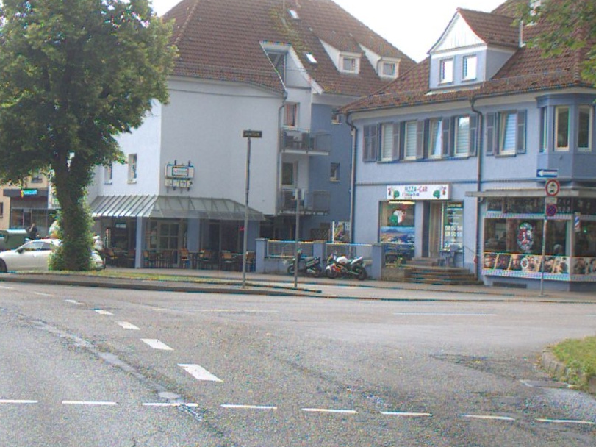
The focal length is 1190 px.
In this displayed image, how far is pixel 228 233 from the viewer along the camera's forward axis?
218 ft

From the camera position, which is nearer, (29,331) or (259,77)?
(29,331)

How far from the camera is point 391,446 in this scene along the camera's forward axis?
29.0 ft

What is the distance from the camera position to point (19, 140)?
37.1 m

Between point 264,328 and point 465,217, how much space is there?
101 feet

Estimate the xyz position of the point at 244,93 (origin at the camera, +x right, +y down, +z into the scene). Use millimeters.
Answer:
(-2632, -6109, 58343)

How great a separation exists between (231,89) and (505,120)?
15.3 meters

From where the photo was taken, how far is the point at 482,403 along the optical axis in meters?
11.6

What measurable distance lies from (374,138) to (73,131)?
2102 centimetres

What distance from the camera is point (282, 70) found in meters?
63.3

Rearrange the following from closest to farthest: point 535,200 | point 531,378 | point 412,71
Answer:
point 531,378, point 535,200, point 412,71

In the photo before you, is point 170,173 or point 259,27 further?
point 259,27

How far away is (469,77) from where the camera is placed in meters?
50.3

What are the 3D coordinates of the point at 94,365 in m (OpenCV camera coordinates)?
(-2.20, 1.47, 12.73)

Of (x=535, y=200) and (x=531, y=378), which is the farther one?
(x=535, y=200)

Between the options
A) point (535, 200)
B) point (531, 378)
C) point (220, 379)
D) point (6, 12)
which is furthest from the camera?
point (535, 200)

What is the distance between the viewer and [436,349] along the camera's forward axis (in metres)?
17.4

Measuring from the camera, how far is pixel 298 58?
62.3m

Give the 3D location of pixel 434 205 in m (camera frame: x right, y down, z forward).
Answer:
(5.78, -0.74, 51.84)

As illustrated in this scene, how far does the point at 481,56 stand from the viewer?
4947 cm

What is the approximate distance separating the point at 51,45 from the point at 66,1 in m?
3.29

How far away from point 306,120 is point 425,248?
40.1 ft

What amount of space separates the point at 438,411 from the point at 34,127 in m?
27.7
